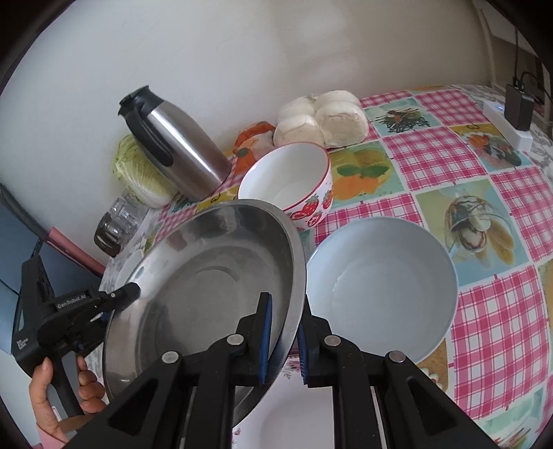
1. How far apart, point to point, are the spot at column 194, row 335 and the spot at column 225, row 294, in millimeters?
49 mm
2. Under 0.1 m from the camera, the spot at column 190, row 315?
no
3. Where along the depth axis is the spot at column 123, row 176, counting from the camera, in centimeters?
37.5 cm
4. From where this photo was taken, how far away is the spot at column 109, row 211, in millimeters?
537 mm
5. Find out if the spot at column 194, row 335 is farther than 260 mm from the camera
no
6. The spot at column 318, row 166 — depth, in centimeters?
23.7 cm
